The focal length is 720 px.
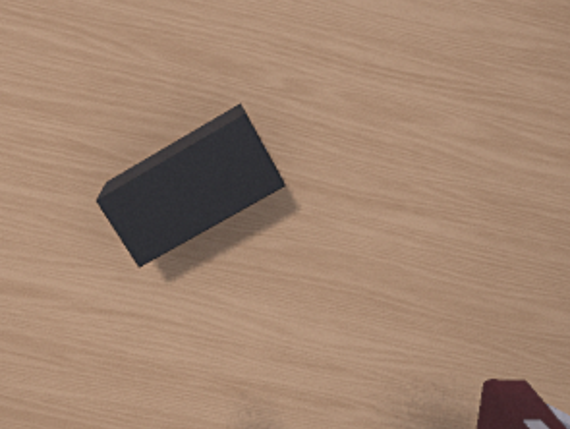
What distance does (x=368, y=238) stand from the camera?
463 mm

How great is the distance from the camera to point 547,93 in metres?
0.452

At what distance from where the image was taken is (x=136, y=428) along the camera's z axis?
1.574ft

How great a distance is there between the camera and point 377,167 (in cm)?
45.2

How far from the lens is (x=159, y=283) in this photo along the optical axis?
1.491 ft

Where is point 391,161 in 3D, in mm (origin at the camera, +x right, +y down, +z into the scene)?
(64, -32, 452)

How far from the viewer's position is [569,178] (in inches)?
18.42

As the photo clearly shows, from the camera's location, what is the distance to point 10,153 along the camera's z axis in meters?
0.422

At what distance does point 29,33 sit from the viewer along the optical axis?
1.334 ft

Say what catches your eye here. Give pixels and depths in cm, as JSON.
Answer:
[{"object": "block", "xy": [190, 186], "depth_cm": 39.0}]

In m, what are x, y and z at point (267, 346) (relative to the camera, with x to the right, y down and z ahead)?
(-0.011, 0.088, 0.475)
